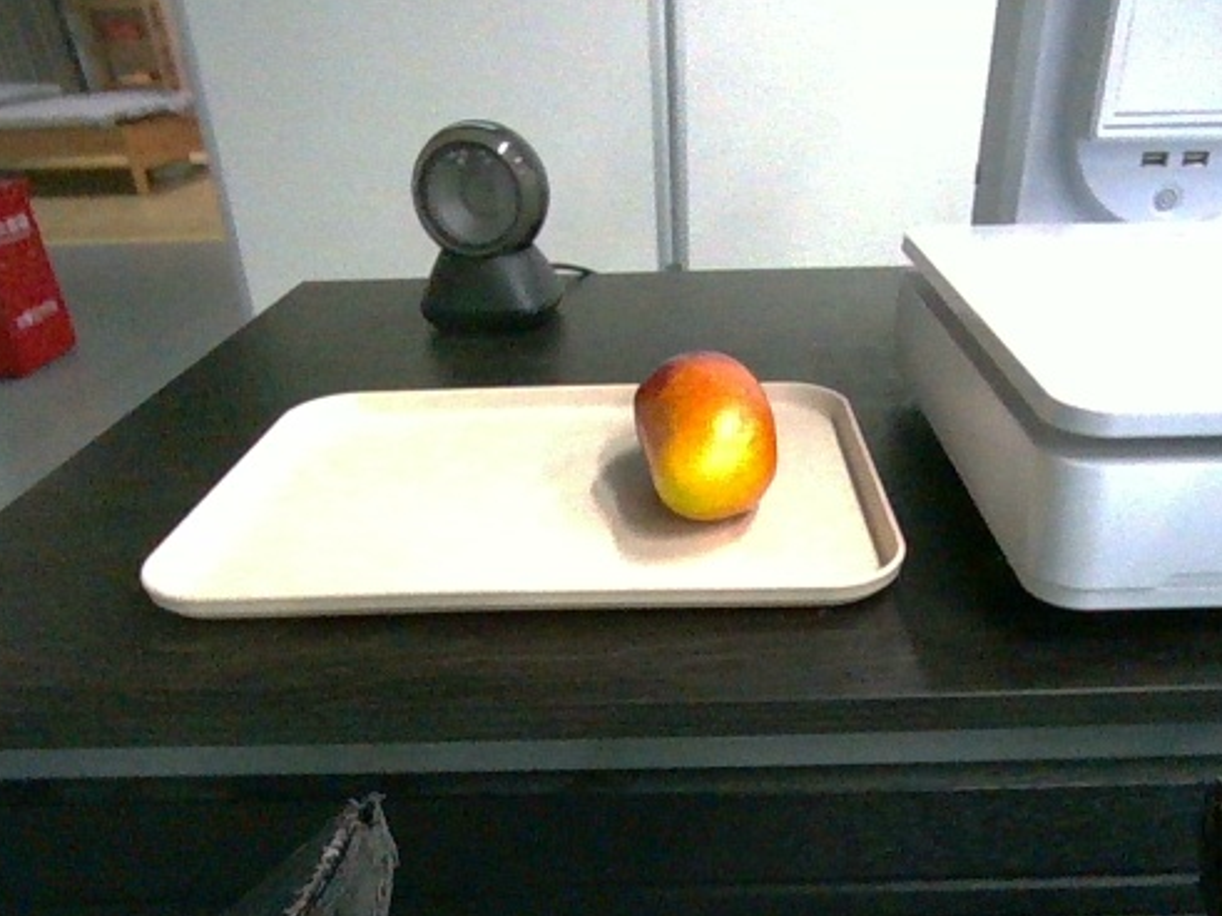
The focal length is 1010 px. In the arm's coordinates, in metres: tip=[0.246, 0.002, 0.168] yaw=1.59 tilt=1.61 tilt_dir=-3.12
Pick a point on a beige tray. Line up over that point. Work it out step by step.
Beige tray: at (379, 506)
Going straight down, the gripper lands: below the image
Error right in the image ≈ -0.157 m
Error up in the image ≈ 0.351 m
Image right, in the arm's axes = (cos(yaw), sin(yaw)) = (cos(1.59), sin(1.59)) = (-0.019, 1.000)
Image up, in the arm's axes = (-sin(yaw), cos(yaw)) = (-1.000, -0.019)
Move = error right · image right + error up · image up = -0.157 · (-0.019, 1.000) + 0.351 · (-1.000, -0.019) = (-0.348, -0.164) m
New position = tip + move = (0.246, 0.002) + (-0.348, -0.164) = (-0.102, -0.162) m
Distance to move = √((-0.348)² + (-0.164)²) = 0.385 m
Already lined up (within 0.02 m)? 0.385 ≥ 0.02, so no
